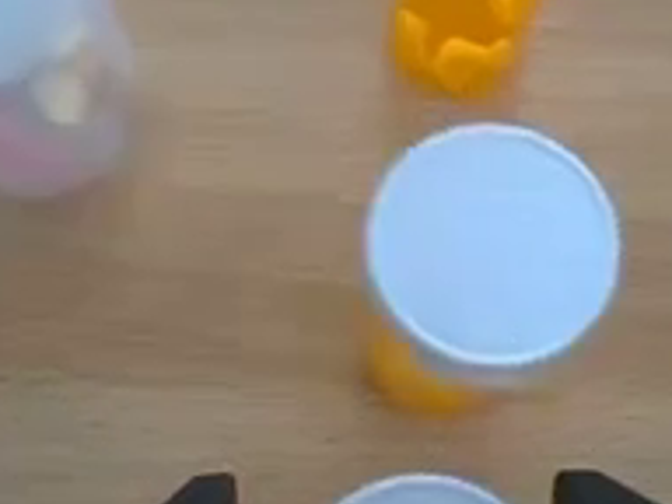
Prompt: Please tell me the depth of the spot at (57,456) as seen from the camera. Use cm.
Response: 17.1 centimeters

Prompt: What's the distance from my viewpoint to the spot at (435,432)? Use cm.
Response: 17.3 centimeters

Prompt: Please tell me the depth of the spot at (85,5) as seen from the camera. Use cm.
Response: 14.4 centimeters

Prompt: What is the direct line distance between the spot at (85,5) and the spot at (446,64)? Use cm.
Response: 6.0 centimeters

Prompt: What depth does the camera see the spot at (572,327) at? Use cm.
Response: 11.5 centimeters

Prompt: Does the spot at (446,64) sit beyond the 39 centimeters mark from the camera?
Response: No

